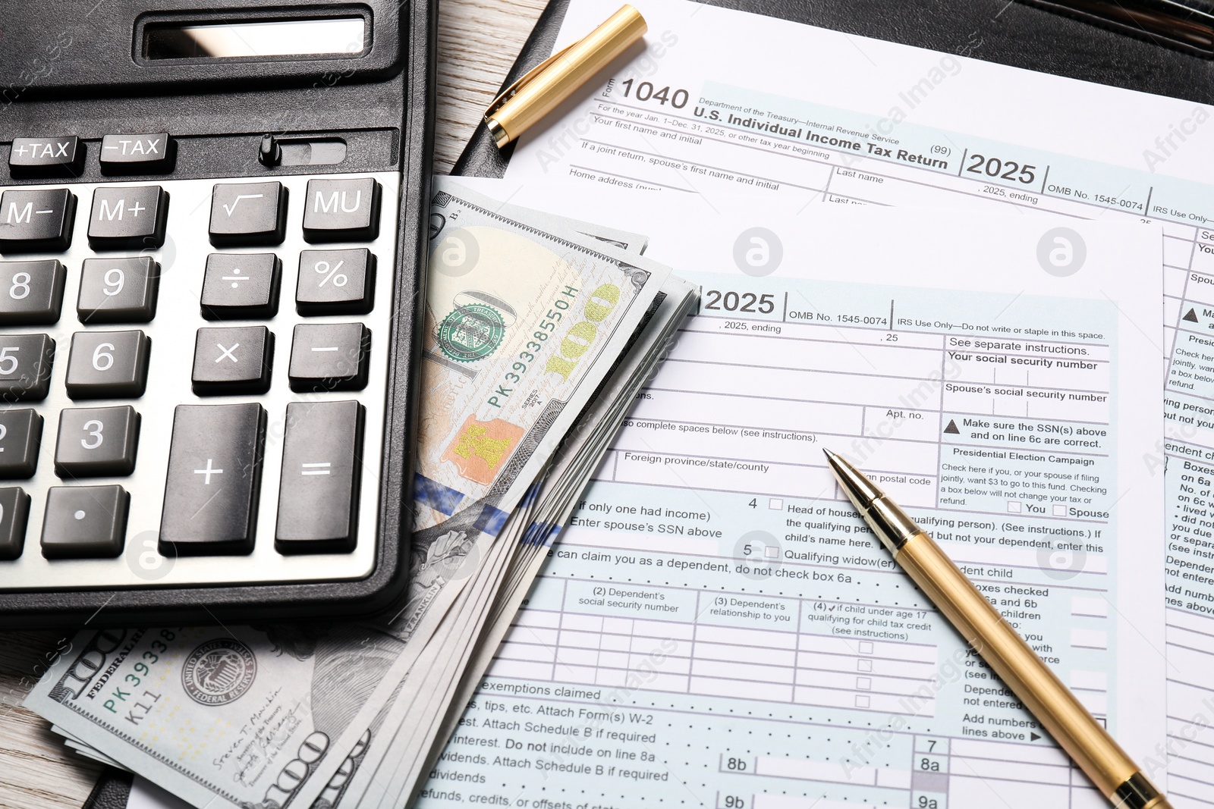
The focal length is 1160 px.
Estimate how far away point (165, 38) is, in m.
0.292
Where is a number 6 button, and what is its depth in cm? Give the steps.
Pixel: (108, 364)
Opposite edges: (67, 374), (147, 354)
Size in the image = √((147 - 67)² + (374 - 354)²) = 82 px
True size ≈ 1.9 cm
Depth = focal length · true size / size in the image = 1160 · 1.9 / 82 = 26.9 cm
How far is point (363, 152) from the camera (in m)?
0.283
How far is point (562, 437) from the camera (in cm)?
28.2
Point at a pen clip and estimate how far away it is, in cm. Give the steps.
Pixel: (523, 81)
Opposite edges: (485, 113), (580, 40)
Size in the image = √((580 - 485)² + (113 - 40)²) = 120 px
True size ≈ 3.3 cm
Depth = focal length · true size / size in the image = 1160 · 3.3 / 120 = 31.9 cm
